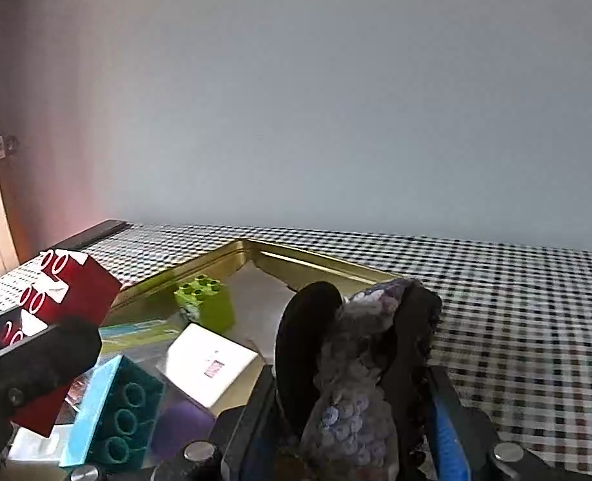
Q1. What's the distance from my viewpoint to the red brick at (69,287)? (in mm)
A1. ~117 mm.

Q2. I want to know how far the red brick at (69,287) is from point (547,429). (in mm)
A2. ~246 mm.

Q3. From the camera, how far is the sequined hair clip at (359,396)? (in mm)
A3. ~93 mm.

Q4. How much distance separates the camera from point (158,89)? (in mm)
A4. ~604 mm.

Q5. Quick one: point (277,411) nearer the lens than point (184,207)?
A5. Yes.

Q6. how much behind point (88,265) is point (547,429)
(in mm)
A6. ~51 mm.

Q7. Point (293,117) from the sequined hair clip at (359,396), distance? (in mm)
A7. ~473 mm.

